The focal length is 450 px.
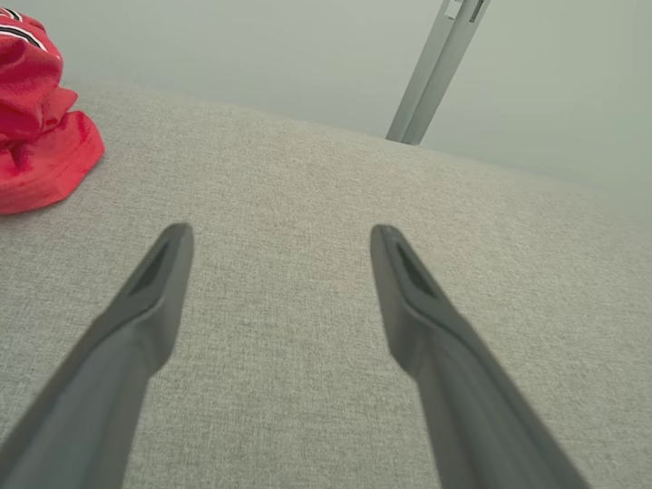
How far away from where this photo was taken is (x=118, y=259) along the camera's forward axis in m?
0.226

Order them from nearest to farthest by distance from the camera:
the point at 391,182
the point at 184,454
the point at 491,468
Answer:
the point at 491,468
the point at 184,454
the point at 391,182

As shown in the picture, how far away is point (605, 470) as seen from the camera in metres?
0.234

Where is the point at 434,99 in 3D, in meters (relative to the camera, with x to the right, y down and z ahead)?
(0.153, -0.207, 0.648)

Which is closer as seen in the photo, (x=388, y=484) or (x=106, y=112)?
(x=388, y=484)

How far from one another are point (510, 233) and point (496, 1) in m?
0.368

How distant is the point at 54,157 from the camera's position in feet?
0.805

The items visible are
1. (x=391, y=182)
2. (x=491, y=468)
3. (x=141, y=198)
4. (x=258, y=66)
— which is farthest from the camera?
(x=258, y=66)

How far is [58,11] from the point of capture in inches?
21.07

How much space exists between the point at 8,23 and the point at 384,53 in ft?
1.610

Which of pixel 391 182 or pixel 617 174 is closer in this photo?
pixel 391 182

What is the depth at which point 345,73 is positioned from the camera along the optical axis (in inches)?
24.46

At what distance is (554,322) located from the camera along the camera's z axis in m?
0.305

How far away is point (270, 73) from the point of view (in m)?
0.614

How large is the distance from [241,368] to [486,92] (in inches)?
22.76

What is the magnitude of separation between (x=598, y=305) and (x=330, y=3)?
18.06 inches

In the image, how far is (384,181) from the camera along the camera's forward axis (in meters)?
0.375

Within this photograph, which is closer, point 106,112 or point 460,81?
point 106,112

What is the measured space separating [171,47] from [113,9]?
8.8 centimetres

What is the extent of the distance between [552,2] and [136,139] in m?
0.547

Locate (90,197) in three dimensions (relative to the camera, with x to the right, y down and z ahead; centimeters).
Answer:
(-14.2, -2.8, 25.2)

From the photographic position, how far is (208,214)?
273mm

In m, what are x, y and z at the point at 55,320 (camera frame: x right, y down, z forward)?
(-0.123, 0.035, 0.190)
